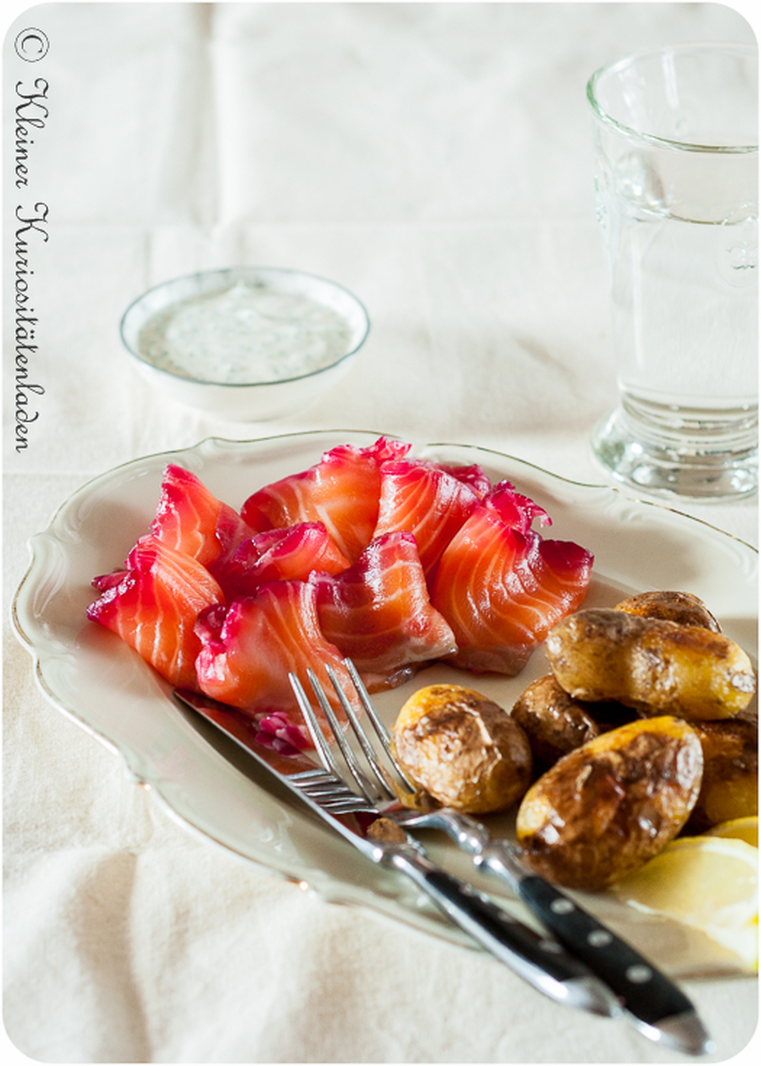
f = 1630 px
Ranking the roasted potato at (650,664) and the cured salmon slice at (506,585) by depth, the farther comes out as the cured salmon slice.
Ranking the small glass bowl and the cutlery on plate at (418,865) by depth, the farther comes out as the small glass bowl.
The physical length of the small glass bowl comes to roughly 116 mm.
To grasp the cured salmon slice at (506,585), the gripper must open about 55 mm.
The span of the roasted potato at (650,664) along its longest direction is 68 mm.
